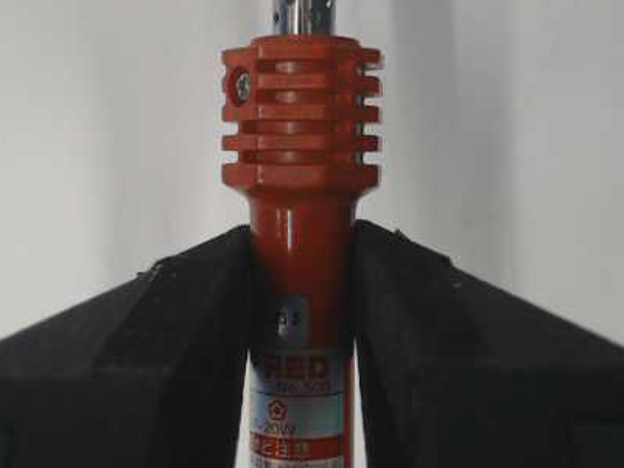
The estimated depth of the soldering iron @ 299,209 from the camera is 149 mm.
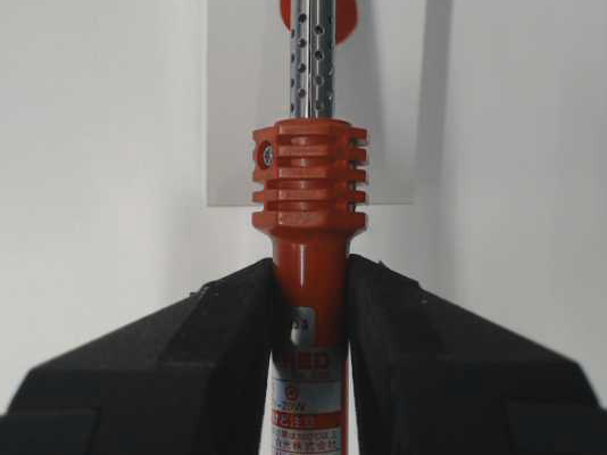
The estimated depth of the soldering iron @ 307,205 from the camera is 148 mm.
